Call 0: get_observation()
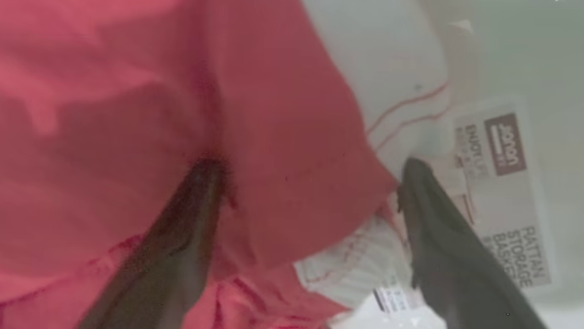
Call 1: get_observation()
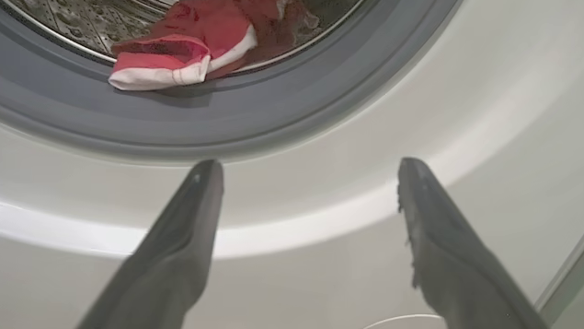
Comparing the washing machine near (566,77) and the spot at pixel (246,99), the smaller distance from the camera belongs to the washing machine near (566,77).
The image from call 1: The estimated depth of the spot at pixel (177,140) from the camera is 11 inches.
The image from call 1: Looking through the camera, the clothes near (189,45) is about 13 inches away.
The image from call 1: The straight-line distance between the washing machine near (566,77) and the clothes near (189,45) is 10 inches.
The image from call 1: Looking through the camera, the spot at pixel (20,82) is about 10 inches away.
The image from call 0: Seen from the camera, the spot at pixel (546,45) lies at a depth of 4 inches.
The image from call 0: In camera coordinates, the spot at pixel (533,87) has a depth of 4 inches.
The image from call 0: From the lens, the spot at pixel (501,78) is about 4 inches away.
